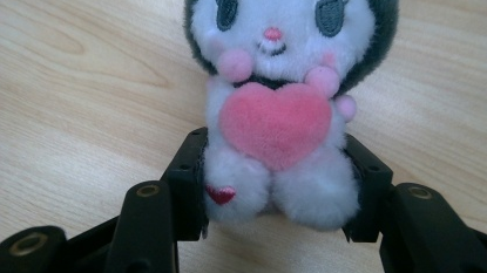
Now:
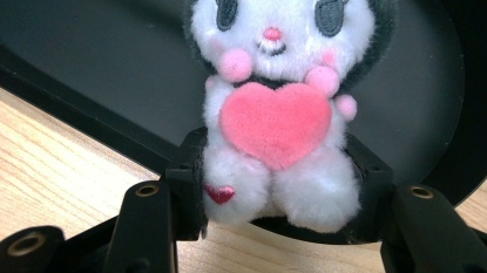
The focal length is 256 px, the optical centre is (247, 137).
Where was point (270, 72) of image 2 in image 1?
moved
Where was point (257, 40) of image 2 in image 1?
moved
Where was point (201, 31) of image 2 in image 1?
moved
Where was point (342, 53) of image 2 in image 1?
moved
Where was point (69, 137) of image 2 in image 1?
out of view
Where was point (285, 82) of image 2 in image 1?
moved
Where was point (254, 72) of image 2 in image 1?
moved
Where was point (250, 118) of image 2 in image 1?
moved
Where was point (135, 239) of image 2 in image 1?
on the gripper
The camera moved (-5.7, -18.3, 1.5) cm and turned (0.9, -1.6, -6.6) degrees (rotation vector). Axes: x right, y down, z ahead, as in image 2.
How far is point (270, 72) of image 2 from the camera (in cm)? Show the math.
Same point in image 1: it moved, so can't triangulate
Estimated depth: about 7.4 cm
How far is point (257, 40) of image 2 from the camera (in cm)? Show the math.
Same point in image 1: it moved, so can't triangulate
Estimated depth: about 7.2 cm
